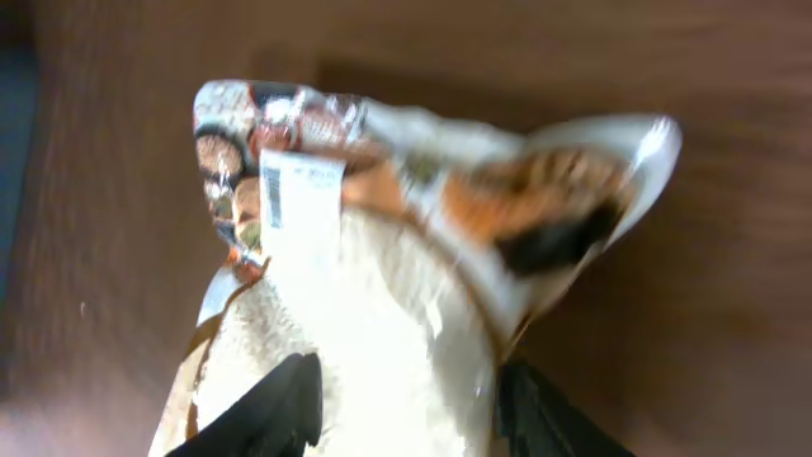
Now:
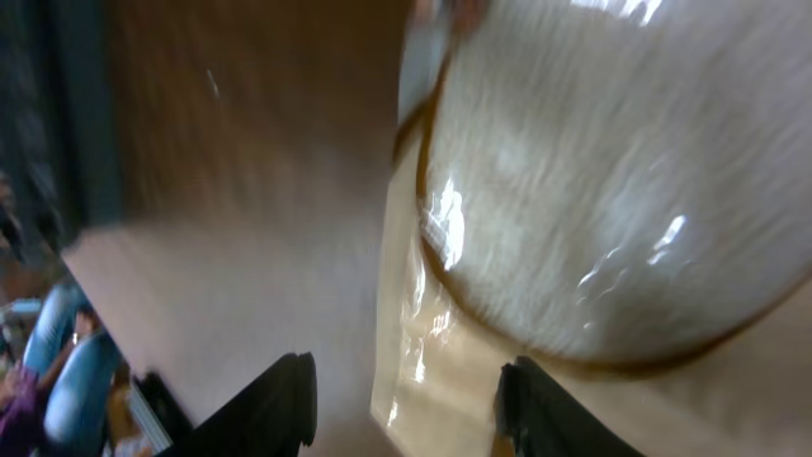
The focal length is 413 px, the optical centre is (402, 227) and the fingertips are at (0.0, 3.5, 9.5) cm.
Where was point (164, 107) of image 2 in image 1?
[44, 311]
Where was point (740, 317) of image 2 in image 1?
out of view
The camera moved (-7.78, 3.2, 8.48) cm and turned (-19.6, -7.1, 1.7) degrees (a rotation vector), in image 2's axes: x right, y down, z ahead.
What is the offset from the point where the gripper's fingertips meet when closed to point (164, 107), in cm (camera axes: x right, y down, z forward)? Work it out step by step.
In image 1: (44, 311)
Lens distortion: small
Corrected for the turn = (44, 311) rotated by (19.6, 7.1, -1.7) degrees = (129, 176)
Disparity in y = 176 − 107 = 69 px
Pixels from centre = 176 − 227 = -51 px
Depth = (focal length × move down − pixels from centre × move ahead) ÷ disparity = (413 × 3.2 − (-51) × 8.48) ÷ 69 = (1321.6 − (-432.48)) ÷ 69 = 1754.08 ÷ 69 = 25.4 cm
Right of the camera ≈ -14.8 cm
Down from the camera ≈ -7.5 cm
From the fingertips = (right, down, depth) − fingertips = (-14.8, -7.5, 25.4) − (0.0, 3.5, 9.5) = (-14.8, -11.0, 15.9) cm
If I closed now, would that point be between the fingertips? no
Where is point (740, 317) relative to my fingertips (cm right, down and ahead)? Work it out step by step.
In image 1: out of view, so can't triangulate
Depth by eye ≈ 9.0 cm
Right of the camera = (x − centre x) × depth ÷ focal length = (740 − 402) × 9.0 ÷ 413 = 7.4 cm
Down from the camera = (y − centre y) × depth ÷ focal length = (317 − 227) × 9.0 ÷ 413 = 2.0 cm
From the fingertips = (right, down, depth) − fingertips = (7.4, 2.0, 9.0) − (0.0, 3.5, 9.5) = (7.4, -1.5, -0.5) cm
If I closed now, would that point be between the fingertips? no
